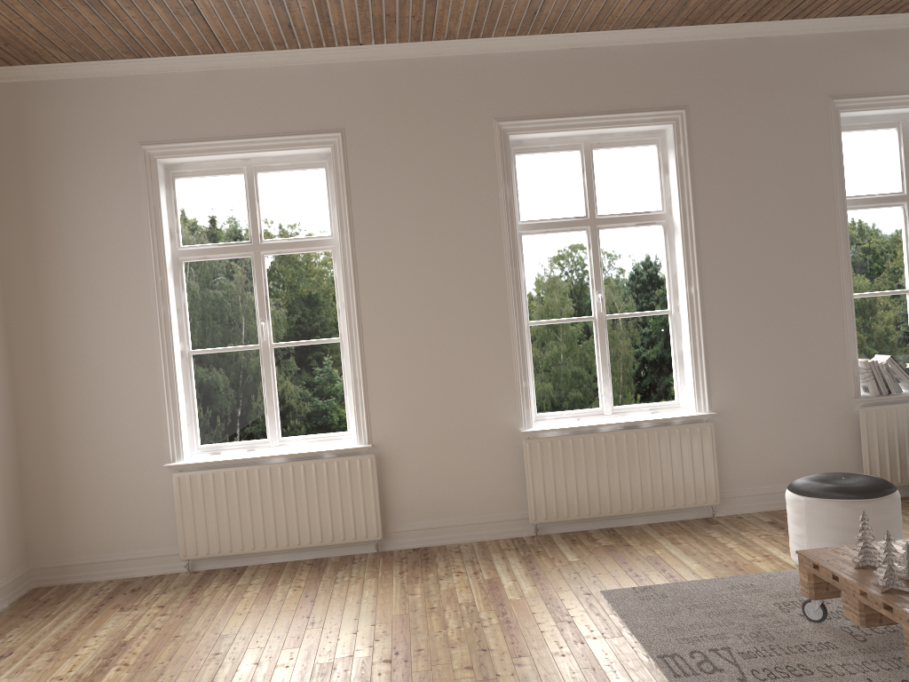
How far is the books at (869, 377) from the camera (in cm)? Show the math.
Edge pixels: (867, 358), (870, 396)
Actual span: about 25.0 cm
Span in the image = sqrt((870 - 867)^2 + (396 - 358)^2) = 38 px
Focal length: about 790 px
Depth = focal length * actual span / span in the image = 790 * 25.0 / 38 = 519.7 cm
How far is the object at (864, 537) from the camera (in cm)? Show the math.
Edge pixels: (864, 511), (862, 567)
Actual span: about 21.8 cm
Span in the image = sqrt((864 - 862)^2 + (567 - 511)^2) = 56 px
Depth = focal length * actual span / span in the image = 790 * 21.8 / 56 = 307.5 cm
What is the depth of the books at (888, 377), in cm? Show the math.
Edge pixels: (881, 361), (896, 394)
Actual span: about 23.4 cm
Span in the image = sqrt((896 - 881)^2 + (394 - 361)^2) = 36 px
Depth = focal length * actual span / span in the image = 790 * 23.4 / 36 = 513.5 cm
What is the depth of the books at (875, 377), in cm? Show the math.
Edge pixels: (871, 359), (871, 396)
Actual span: about 24.2 cm
Span in the image = 396 - 359 = 37 px
Depth = focal length * actual span / span in the image = 790 * 24.2 / 37 = 516.7 cm
